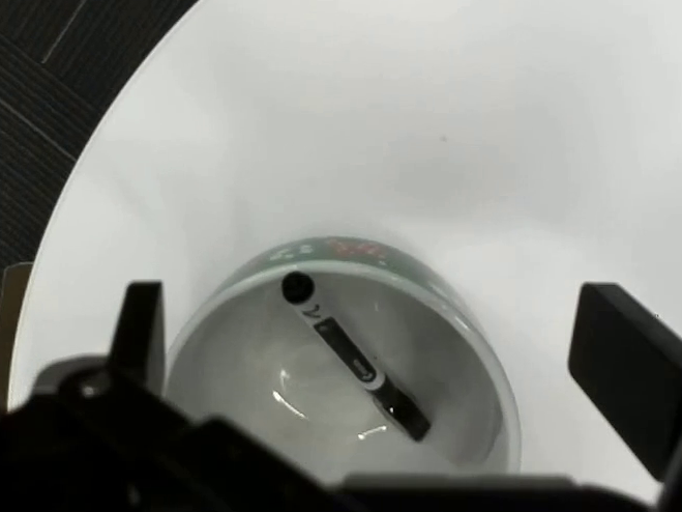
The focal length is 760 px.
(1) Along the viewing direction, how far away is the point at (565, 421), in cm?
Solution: I'd estimate 34.0 cm.
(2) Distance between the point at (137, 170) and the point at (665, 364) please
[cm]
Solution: Best guess: 24.1 cm.
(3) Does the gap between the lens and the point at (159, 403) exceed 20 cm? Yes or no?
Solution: no
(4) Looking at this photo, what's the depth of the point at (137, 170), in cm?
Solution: Close to 32.3 cm.
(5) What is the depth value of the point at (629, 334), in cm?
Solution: Depth: 14.7 cm.
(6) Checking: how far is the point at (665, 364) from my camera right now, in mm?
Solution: I'd estimate 137 mm.
